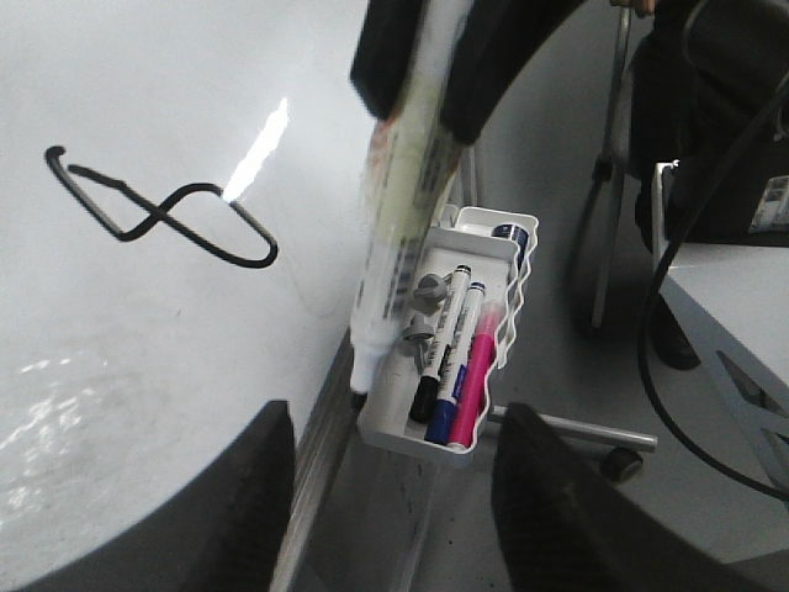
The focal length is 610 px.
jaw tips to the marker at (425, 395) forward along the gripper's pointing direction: 288 mm
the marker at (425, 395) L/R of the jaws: right
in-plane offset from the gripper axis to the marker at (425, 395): right: 27 mm / down: 170 mm
